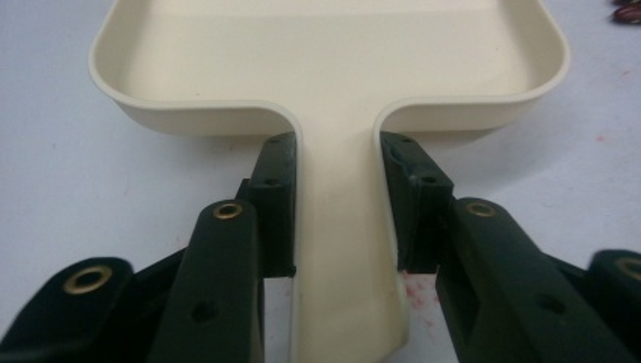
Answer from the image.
1. Is the pan seen at x=333, y=52 out past 20 cm from the camera?
No
2. What's the camera depth reading for the point at x=212, y=53 in cm? Just the number.
14.1
3. Which of the point at x=82, y=139 and the point at x=552, y=120 is at the front, depth-wise?
point at x=552, y=120
4. Checking: how far is the point at x=606, y=274 from my camera right now in cm? Just the number.
5.2
5. What's the camera's distance to the point at x=368, y=300 in cm? Just the number.
9.1
6. Camera distance of the point at x=405, y=138 in cm? Just the number.
9.3
